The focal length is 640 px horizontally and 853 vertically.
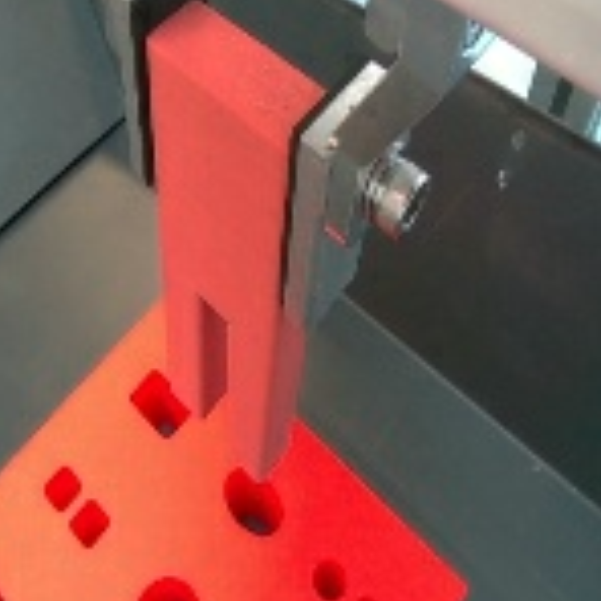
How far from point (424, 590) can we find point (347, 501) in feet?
0.172

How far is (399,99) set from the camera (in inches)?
4.28

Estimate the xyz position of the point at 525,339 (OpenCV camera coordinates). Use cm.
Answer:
(13.2, 1.8, 39.9)

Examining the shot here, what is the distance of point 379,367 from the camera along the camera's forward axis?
0.463 metres

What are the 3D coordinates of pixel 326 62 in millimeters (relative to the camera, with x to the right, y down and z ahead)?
(15, -113, 416)

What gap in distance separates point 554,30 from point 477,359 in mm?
371

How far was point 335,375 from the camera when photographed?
457 mm

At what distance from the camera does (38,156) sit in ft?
1.717

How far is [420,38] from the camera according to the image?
103 millimetres

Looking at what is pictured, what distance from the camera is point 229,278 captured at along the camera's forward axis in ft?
0.473

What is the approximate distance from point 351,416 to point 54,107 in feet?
1.061

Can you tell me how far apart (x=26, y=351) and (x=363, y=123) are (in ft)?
1.330

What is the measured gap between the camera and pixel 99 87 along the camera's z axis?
56.0 centimetres

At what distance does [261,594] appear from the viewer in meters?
0.328

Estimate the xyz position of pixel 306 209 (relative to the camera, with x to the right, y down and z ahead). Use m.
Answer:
(0.001, -0.012, 0.116)

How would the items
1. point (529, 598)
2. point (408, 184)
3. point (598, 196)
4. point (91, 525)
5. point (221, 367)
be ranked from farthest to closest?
point (529, 598) > point (91, 525) > point (598, 196) > point (221, 367) > point (408, 184)

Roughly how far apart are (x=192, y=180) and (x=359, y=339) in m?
0.346

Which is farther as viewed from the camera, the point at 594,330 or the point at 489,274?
the point at 489,274

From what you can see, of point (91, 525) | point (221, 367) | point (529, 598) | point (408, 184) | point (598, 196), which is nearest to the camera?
point (408, 184)

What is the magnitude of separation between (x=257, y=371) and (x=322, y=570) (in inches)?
8.38

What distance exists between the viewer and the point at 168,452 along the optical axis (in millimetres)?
363

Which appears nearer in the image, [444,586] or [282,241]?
[282,241]
